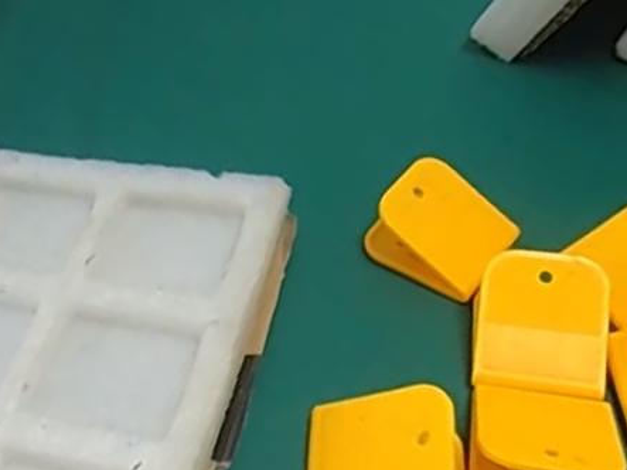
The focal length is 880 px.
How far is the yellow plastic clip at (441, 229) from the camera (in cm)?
38.9
